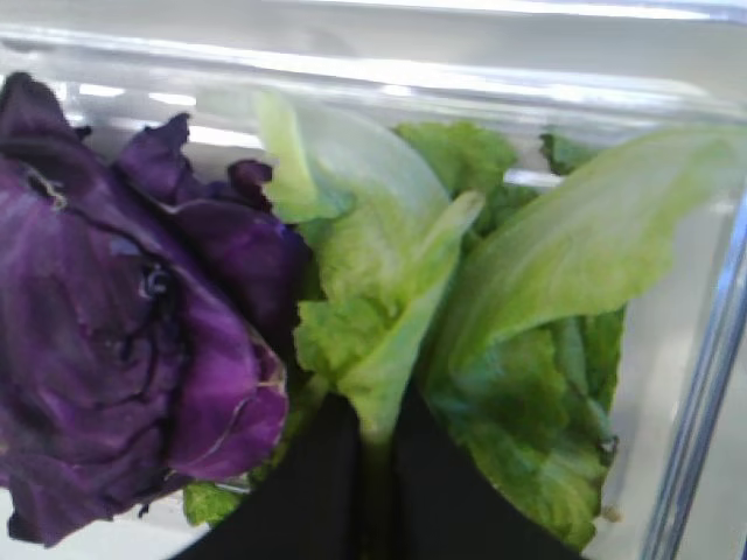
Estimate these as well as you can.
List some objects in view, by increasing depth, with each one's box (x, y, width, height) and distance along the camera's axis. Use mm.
purple cabbage: [116, 114, 194, 244], 123 mm
purple cabbage: [0, 74, 287, 472], 124 mm
clear plastic container: [0, 0, 747, 560], 128 mm

